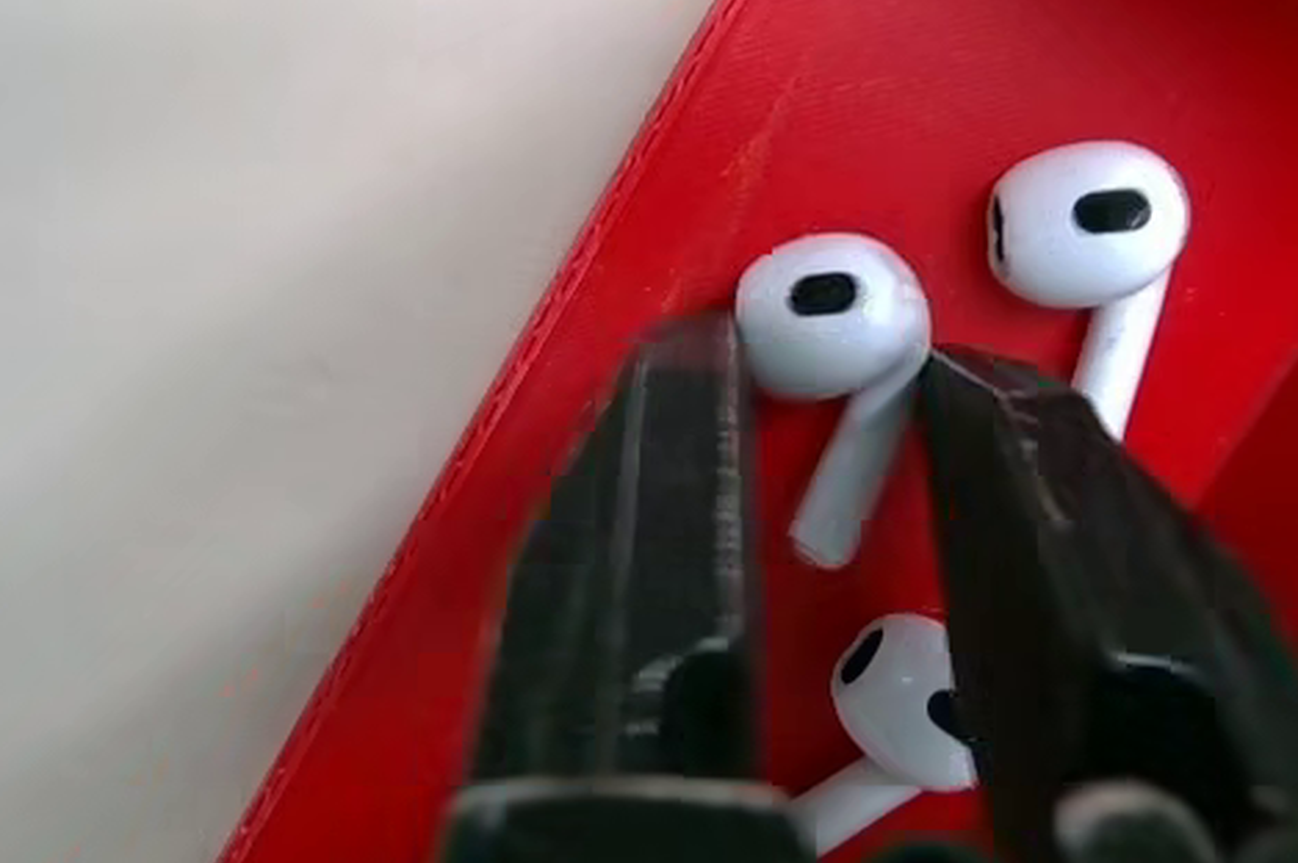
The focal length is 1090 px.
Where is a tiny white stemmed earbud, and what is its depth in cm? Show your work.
Position in the image: (892, 679)
Endpoints: (842, 661), (905, 800)
Size in the image = √((905 - 842)² + (800 - 661)²) = 153 px
Actual size ≈ 1.5 cm
Distance = focal length · actual size / size in the image = 1090 · 1.5 / 153 = 10.7 cm
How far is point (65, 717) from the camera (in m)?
0.110
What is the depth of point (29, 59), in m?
0.099
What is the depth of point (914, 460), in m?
0.105
